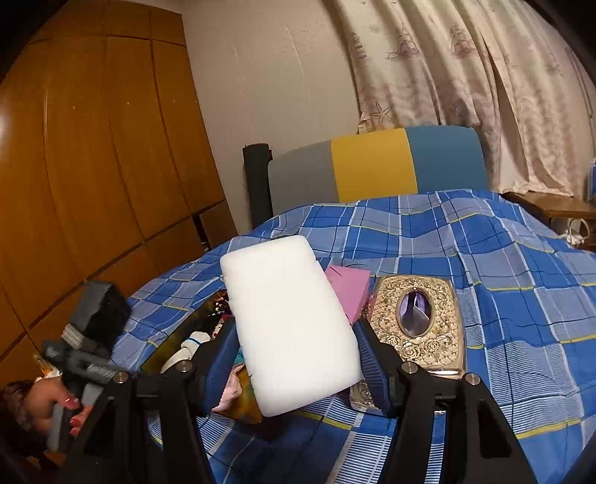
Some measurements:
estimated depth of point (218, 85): 119.7 cm
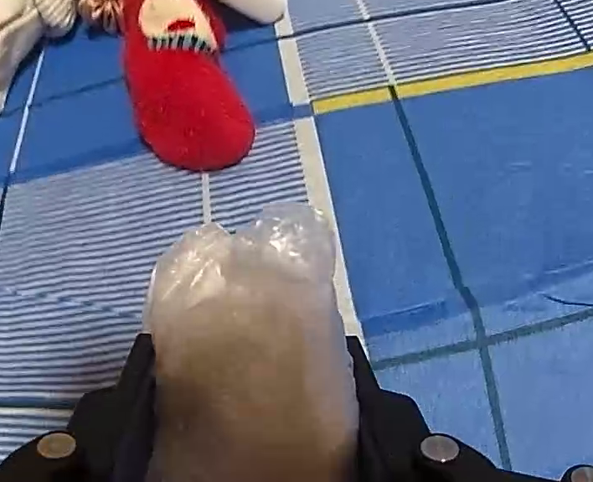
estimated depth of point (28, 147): 21.8 cm
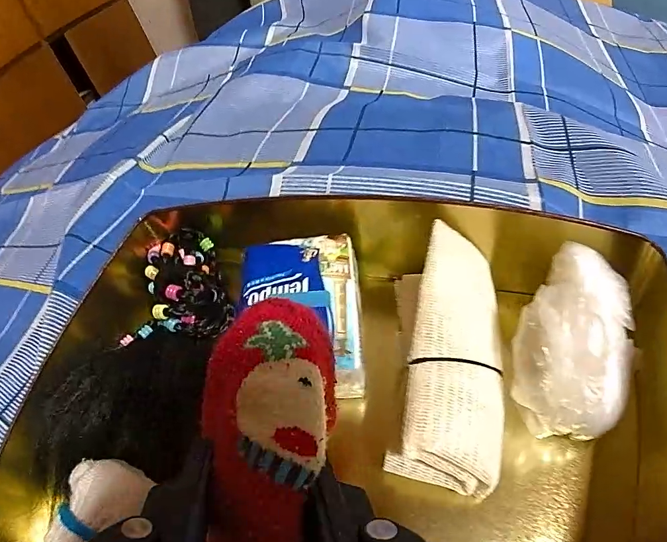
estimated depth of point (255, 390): 9.6 cm
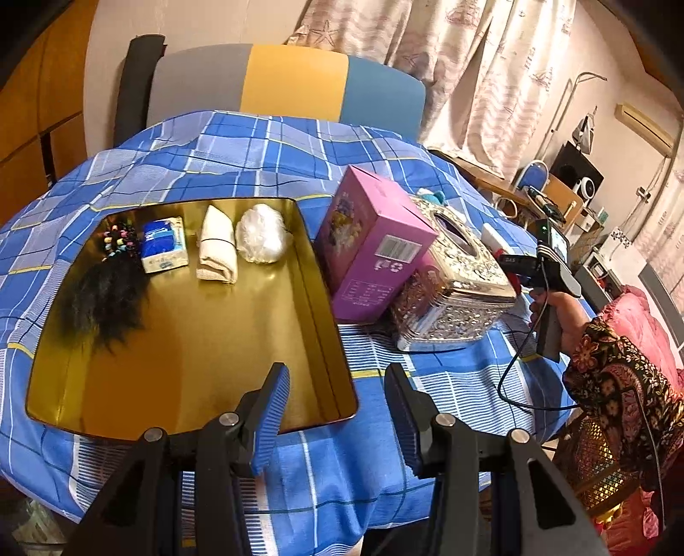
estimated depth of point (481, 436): 6.8 cm
